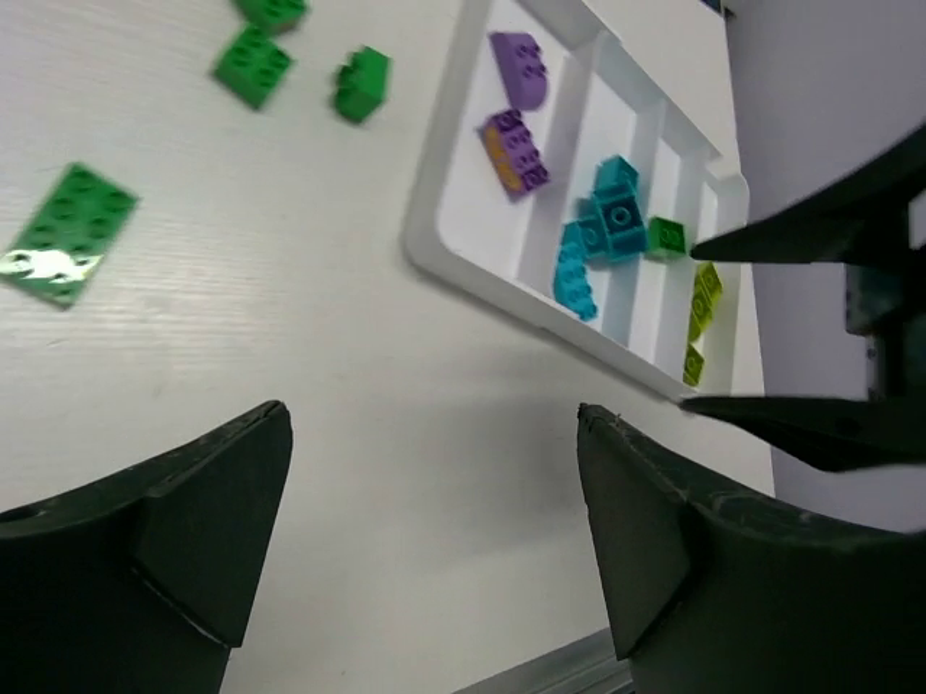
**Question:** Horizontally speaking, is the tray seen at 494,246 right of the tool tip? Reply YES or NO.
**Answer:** YES

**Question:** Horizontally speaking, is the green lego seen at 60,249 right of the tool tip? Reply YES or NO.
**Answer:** NO

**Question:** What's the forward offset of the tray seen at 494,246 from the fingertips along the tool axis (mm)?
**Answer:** 253 mm

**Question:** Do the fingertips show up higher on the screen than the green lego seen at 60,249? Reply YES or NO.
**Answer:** NO

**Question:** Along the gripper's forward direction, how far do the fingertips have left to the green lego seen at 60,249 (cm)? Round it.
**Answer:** 12 cm

